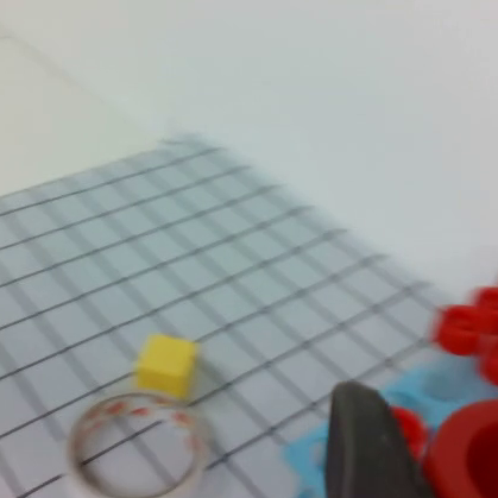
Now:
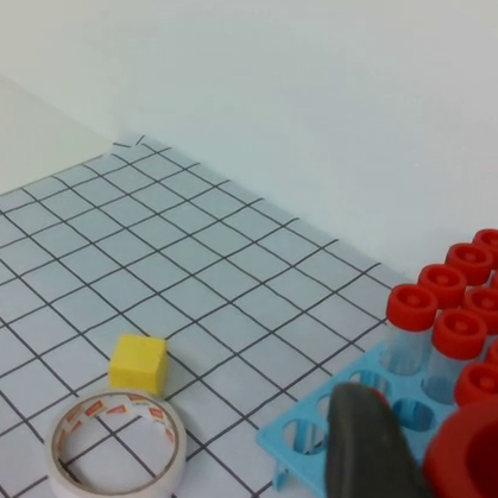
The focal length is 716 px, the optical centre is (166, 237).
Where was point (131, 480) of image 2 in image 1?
[147, 486]
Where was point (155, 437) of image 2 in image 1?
[175, 444]
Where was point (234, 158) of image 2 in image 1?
[281, 162]
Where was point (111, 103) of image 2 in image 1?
[159, 100]
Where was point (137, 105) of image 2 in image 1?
[185, 102]
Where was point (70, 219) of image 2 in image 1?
[109, 213]
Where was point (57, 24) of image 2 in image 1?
[112, 16]
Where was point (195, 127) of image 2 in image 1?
[243, 128]
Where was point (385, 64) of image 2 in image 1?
[447, 73]
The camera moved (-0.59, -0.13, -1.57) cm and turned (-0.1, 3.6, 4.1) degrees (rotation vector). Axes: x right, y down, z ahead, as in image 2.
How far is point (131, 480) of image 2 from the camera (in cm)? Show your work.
Same point in image 1: (147, 486)
Lens distortion: small
Without the rotation = (147, 486) rotated by (0.1, -3.6, -4.1) degrees = (120, 488)
Shift in x = 120 - 131 = -11 px
Pixels from centre = 120 - 166 = -46 px
Depth = (focal length * move right - pixels from centre * move ahead) / shift = (716 * (-0.59) - (-46) * (-1.57)) / (-11) = (-422.44 - 72.22) / (-11) = -494.66 / (-11) = 45.0 cm
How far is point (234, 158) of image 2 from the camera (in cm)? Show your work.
Same point in image 1: (281, 162)
Lens distortion: small
Without the rotation = (281, 162) rotated by (0.1, -3.6, -4.1) degrees = (230, 155)
Shift in x = 230 - 234 = -4 px, too small to triangulate
Estimated depth ≈ 71.7 cm
